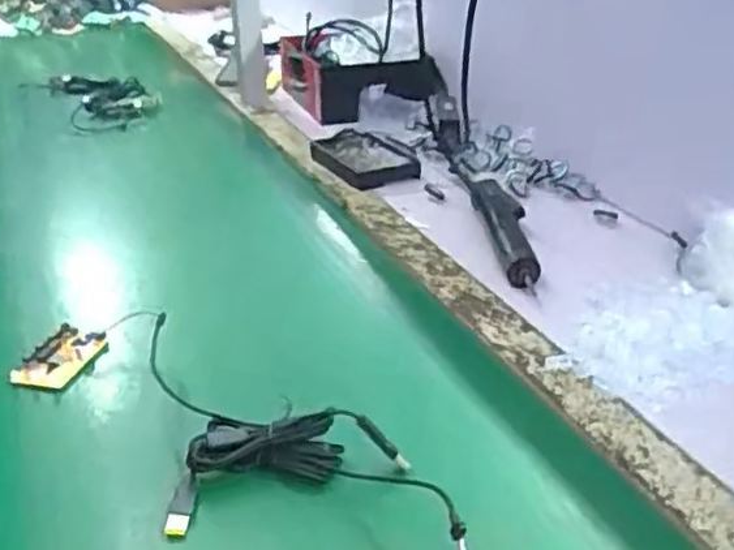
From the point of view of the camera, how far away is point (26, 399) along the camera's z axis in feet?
2.13

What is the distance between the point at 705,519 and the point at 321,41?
3.625 ft

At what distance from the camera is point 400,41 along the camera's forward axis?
1400 mm

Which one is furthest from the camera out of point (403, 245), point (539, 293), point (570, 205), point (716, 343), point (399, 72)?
point (399, 72)

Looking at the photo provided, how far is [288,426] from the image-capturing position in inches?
21.72

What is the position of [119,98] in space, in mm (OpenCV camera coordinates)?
(-421, -301, 1372)

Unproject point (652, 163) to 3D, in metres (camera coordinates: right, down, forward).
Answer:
(0.449, -0.175, 1.247)

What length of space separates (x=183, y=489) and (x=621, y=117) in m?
0.96

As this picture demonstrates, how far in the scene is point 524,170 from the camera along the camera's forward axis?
101.5 cm

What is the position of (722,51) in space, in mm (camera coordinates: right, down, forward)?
(464, -292, 1033)

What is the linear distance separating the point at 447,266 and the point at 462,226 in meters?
0.14

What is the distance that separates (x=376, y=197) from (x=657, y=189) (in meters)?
0.54

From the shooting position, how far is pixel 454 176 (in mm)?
1038

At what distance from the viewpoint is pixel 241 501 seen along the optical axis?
2.494 feet

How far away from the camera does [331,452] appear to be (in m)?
0.55

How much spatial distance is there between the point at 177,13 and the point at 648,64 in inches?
63.26

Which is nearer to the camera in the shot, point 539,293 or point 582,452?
point 582,452

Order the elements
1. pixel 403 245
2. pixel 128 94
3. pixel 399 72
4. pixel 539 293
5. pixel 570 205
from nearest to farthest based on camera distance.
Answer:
pixel 539 293 < pixel 403 245 < pixel 570 205 < pixel 399 72 < pixel 128 94

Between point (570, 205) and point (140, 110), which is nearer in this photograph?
point (570, 205)

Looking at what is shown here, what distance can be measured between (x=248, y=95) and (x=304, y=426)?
1.00 m

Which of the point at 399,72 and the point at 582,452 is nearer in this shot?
the point at 582,452

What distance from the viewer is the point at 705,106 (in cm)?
112.8

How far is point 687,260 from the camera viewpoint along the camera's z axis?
786mm
